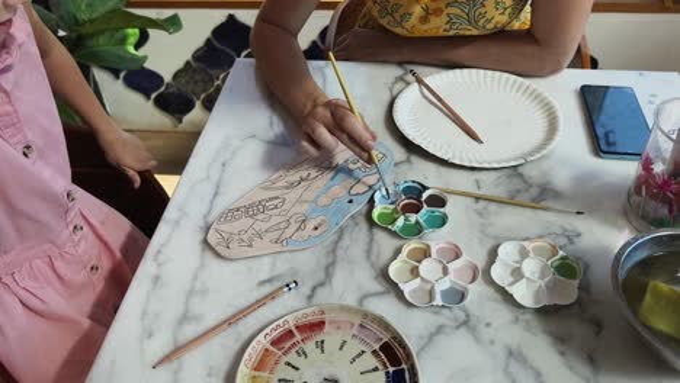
- Give your best guess for how wide the flower-shaped paint palette near column 433, row 273 is. Reply in plain English.
- I'd say 0.1 metres.
- How long is the white paper plate near column 486, row 112 at its longest point? Reply in plain English.
- I make the white paper plate near column 486, row 112 about 0.2 metres.
- From where this photo was taken, how far away is the smartphone near column 616, row 121? Reply in plain English.
- It's 1.3 metres away.
- Width of the smartphone near column 616, row 121 greater than 0.03 metres?
- Yes
- How long would the paintbrush near column 358, row 116 be if I held it up to a ruler? Reply in plain English.
- It measures roughly 0.2 metres.
- Depth to the white paper plate near column 486, row 112, please. Reply in plain English.
- Around 1.3 metres.
